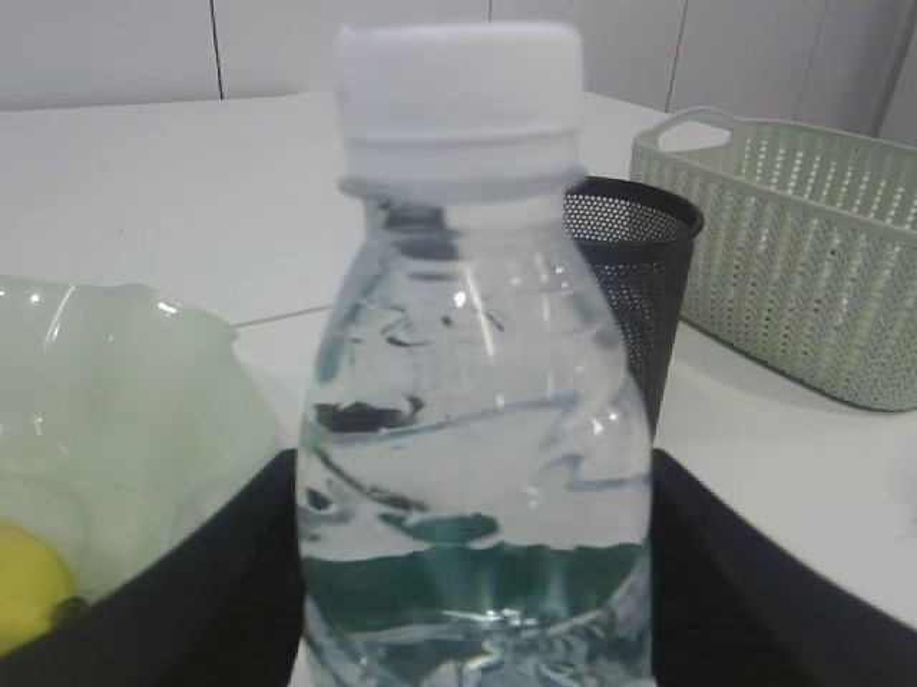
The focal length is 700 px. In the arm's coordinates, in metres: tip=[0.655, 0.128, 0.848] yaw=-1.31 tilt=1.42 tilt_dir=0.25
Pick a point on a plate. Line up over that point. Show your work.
Plate: at (131, 415)
Where the gripper would land: below the picture
Offset right in the picture ~ -0.122 m
Offset up in the picture ~ 0.126 m
Picture right, in the arm's axes = (cos(yaw), sin(yaw)) = (cos(-1.31), sin(-1.31)) = (0.258, -0.966)
Picture up, in the arm's axes = (-sin(yaw), cos(yaw)) = (0.966, 0.258)
Move = offset right * picture right + offset up * picture up = -0.122 * (0.258, -0.966) + 0.126 * (0.966, 0.258) = (0.090, 0.150) m
Target = tip + move = (0.655, 0.128) + (0.090, 0.150) = (0.745, 0.278) m
Distance to move = sqrt(0.090**2 + 0.150**2) = 0.175 m
Lined up to begin with (within 0.02 m)? 0.175 >= 0.02, so no
